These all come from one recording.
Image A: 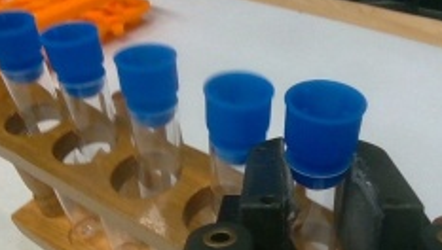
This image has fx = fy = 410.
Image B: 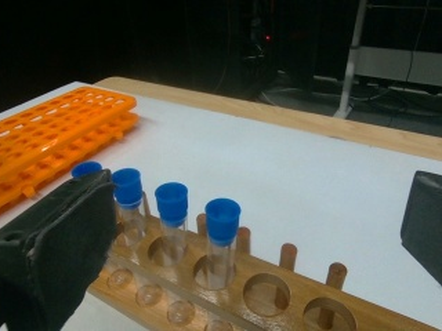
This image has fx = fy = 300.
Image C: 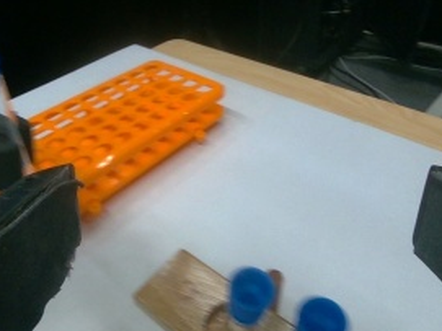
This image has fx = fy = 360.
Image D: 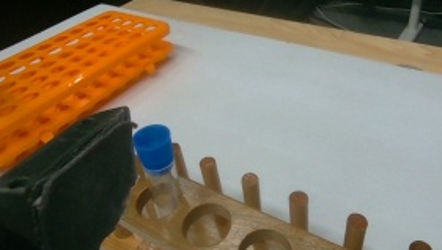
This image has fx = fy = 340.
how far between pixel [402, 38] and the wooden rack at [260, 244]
1.659 meters
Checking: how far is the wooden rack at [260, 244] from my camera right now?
0.161 meters
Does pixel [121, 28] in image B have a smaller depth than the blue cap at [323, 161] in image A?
No
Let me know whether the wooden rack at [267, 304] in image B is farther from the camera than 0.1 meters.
Yes
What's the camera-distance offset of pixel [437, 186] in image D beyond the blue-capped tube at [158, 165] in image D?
0.091 meters
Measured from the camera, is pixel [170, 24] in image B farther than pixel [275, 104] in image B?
No
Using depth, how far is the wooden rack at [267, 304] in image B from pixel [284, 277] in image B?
0.023 meters
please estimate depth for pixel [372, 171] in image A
0.079 meters
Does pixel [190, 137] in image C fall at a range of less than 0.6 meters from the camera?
Yes
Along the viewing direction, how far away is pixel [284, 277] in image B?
0.152 meters
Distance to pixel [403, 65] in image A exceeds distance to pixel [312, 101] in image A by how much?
0.255 meters
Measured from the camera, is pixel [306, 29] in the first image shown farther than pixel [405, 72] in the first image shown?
Yes
